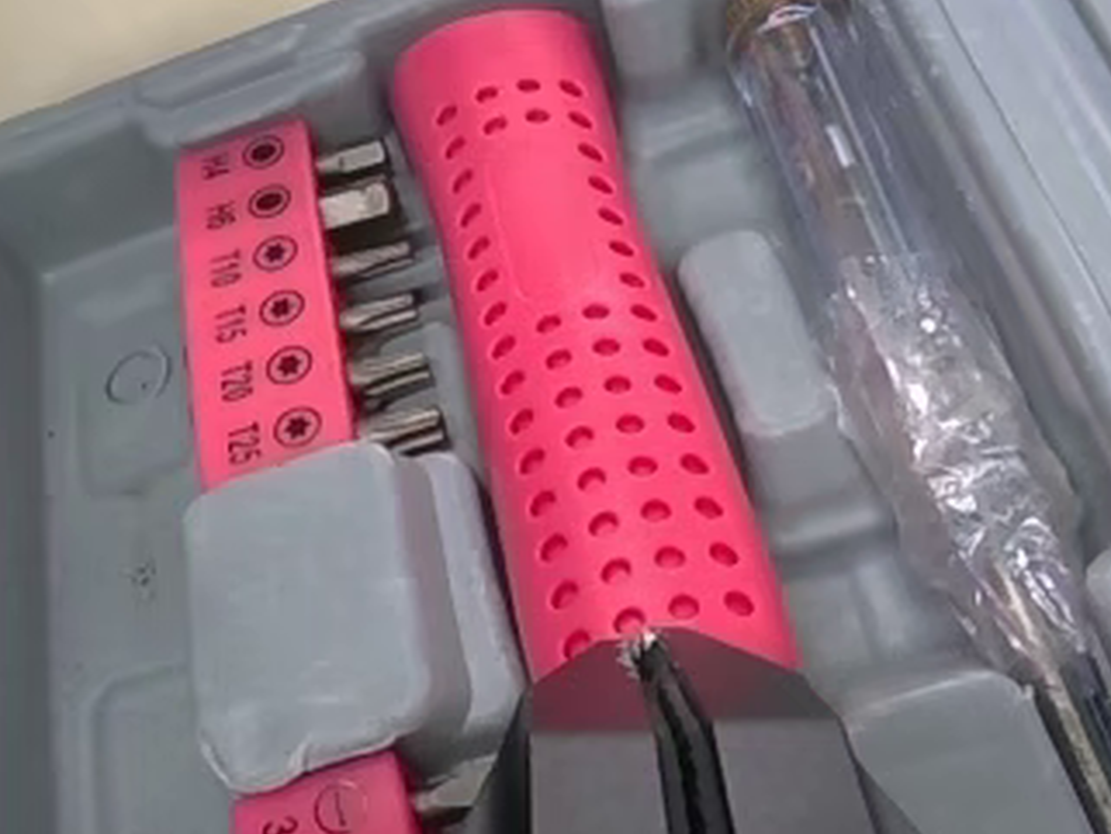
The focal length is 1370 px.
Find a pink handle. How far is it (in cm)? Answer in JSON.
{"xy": [617, 489], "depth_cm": 11.9}
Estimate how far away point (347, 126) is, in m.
0.157
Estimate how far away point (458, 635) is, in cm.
12.2
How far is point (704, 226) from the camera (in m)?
0.149
